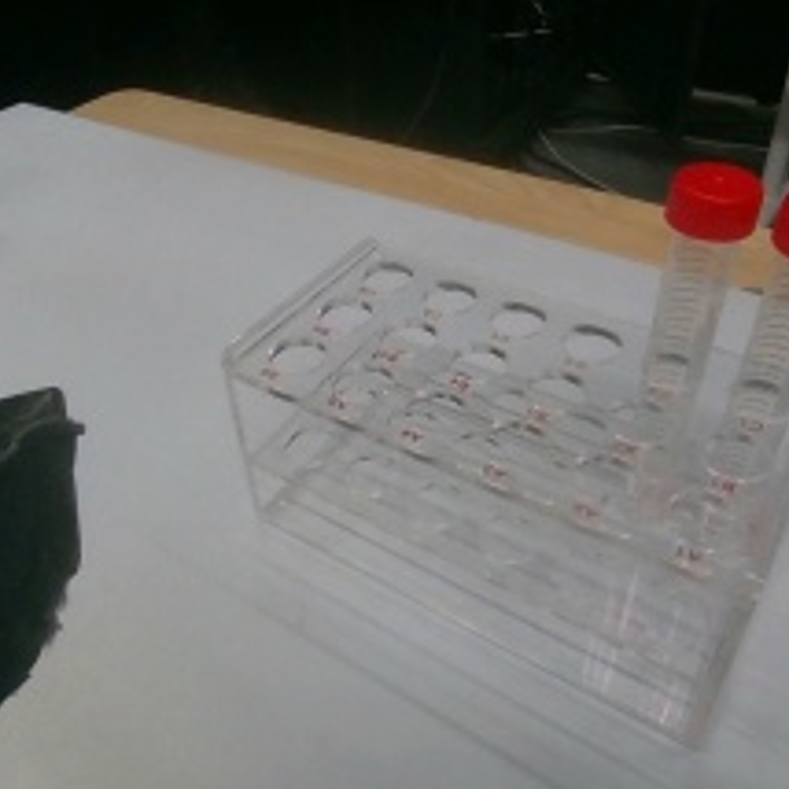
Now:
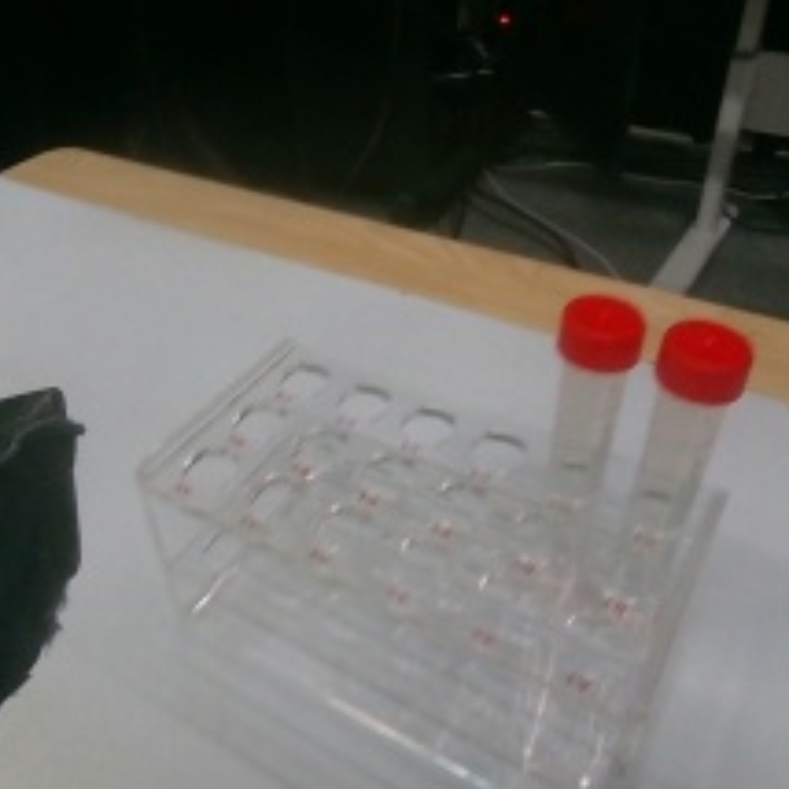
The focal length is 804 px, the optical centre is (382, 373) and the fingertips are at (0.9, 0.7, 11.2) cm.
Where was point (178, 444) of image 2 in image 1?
[262, 333]
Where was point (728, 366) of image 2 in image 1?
out of view
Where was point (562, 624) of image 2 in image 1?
[663, 509]
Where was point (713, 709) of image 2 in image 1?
out of view
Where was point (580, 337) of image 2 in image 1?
[691, 203]
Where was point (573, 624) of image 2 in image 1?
[675, 507]
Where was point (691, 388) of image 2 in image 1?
out of view
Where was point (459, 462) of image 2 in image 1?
[550, 353]
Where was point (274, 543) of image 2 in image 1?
[364, 424]
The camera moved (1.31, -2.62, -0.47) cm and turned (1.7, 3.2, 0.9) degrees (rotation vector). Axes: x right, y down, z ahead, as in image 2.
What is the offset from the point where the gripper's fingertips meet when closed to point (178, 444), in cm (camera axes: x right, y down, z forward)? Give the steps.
Same point in image 1: (262, 333)
Lens distortion: small
With the camera's turn undone = (262, 333) rotated by (-1.7, -3.2, -0.9) degrees = (215, 359)
Shift in y = 359 - 444 = -85 px
Pixels from centre = 359 - 373 = -14 px
Depth = (focal length * move down - pixels from centre * move ahead) / shift = (804 * (-2.62) - (-14) * (-0.47)) / (-85) = (-2106.48 - 6.58) / (-85) = -2113.06 / (-85) = 24.9 cm
Right of the camera = (x - centre x) * depth / focal length = (178 - 382) * 24.9 / 804 = -6.3 cm
Down from the camera = (y - centre y) * depth / focal length = (444 - 373) * 24.9 / 804 = 2.2 cm
Offset = (right, down, depth) - fingertips = (-6.3, 2.2, 24.9) - (0.9, 0.7, 11.2) = (-7.2, 1.5, 13.7) cm
Between the fingers? no
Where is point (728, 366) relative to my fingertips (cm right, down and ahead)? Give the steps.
Same point in image 1: out of view, so can't triangulate
Depth by eye: about 18.0 cm
Right of the camera = (x - centre x) * depth / focal length = (728 - 382) * 18.0 / 804 = 7.7 cm
Down from the camera = (y - centre y) * depth / focal length = (366 - 373) * 18.0 / 804 = -0.2 cm
Offset = (right, down, depth) - fingertips = (7.7, -0.2, 18.0) - (0.9, 0.7, 11.2) = (6.8, -0.9, 6.8) cm
Between the fingers? no
